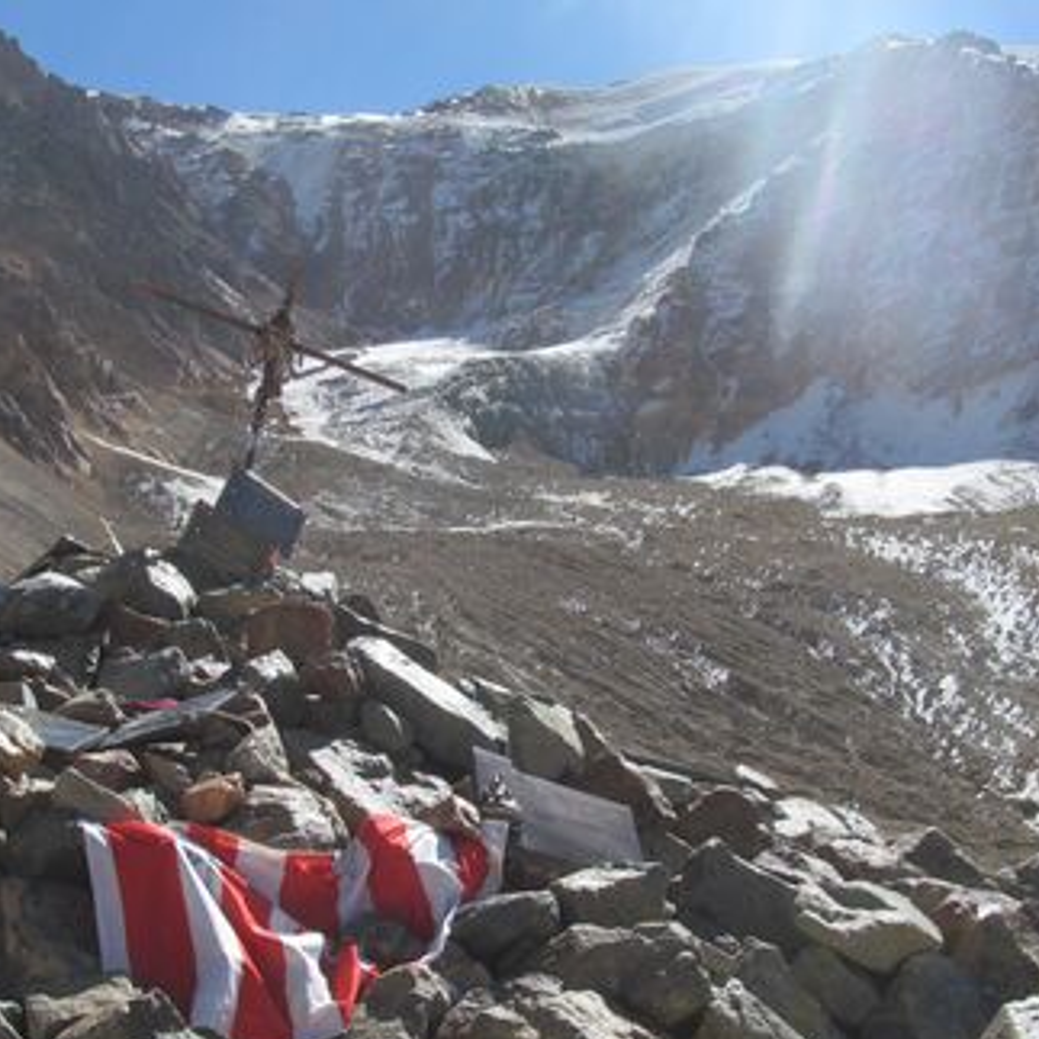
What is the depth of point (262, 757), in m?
7.59
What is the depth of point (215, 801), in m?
7.08
